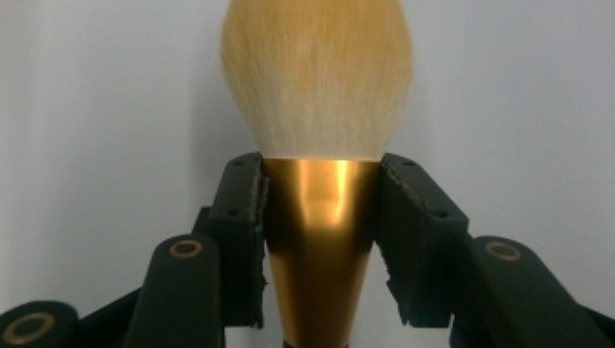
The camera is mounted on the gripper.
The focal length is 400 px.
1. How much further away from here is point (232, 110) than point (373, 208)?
50 mm
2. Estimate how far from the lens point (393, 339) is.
131 mm
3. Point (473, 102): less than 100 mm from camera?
nope
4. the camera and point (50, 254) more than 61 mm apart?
yep
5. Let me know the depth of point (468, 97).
143 mm
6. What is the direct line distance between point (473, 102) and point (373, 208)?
76 mm
